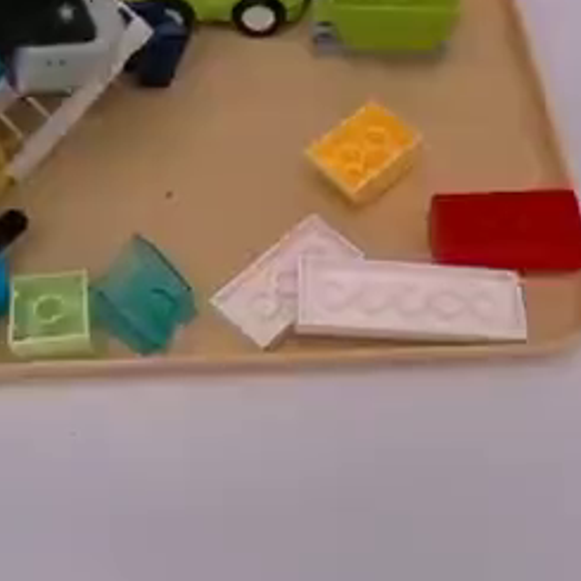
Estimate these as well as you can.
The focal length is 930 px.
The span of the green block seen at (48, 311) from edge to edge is 1.3 inches.
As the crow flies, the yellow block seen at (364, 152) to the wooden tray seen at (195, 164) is 3.2 inches.
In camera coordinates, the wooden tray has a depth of 17.8 inches.
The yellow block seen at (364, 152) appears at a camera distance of 17.1 inches.
